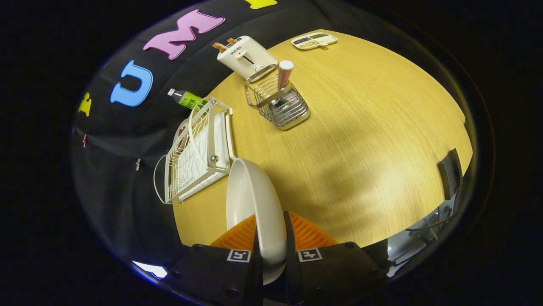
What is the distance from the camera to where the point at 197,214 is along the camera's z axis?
1.183ft

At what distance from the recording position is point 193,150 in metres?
0.450

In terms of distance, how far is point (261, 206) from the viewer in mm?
102

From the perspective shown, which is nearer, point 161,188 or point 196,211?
point 196,211

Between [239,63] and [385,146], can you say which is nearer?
[385,146]

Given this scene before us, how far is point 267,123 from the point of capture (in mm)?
285

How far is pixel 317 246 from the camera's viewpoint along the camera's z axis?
0.073 meters

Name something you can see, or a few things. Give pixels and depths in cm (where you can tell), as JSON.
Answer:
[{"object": "plate", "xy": [254, 204]}, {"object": "small tray", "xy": [314, 40]}, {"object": "cream toaster", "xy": [245, 55]}, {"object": "white dish rack", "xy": [195, 157]}, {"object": "wire basket", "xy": [280, 106]}, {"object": "green-labelled bottle", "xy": [186, 98], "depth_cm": 36.7}]

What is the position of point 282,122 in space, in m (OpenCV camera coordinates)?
(0.012, -0.069, 0.224)

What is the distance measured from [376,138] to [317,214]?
15.4cm

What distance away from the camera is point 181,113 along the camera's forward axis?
659mm

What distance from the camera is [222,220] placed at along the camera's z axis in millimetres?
289

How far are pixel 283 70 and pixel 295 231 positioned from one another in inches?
6.06

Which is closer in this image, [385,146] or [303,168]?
[385,146]

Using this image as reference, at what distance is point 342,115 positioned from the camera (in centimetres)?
19.9

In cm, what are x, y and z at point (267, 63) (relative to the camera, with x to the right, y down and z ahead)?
(-2.3, -30.7, 30.1)

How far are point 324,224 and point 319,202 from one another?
0.039 meters

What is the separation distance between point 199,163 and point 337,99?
42.2 cm
